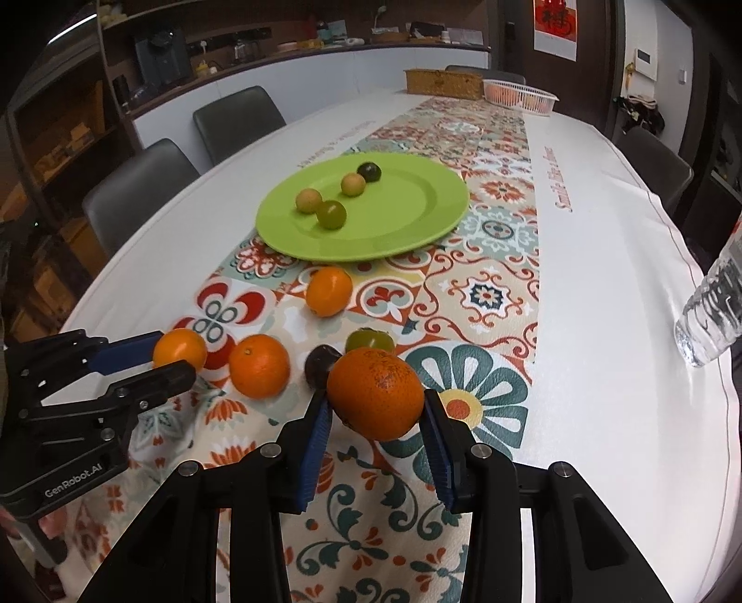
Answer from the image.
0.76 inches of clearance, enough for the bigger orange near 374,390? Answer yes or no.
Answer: no
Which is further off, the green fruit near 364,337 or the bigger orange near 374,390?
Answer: green fruit
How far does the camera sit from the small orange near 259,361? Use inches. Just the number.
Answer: 5.9
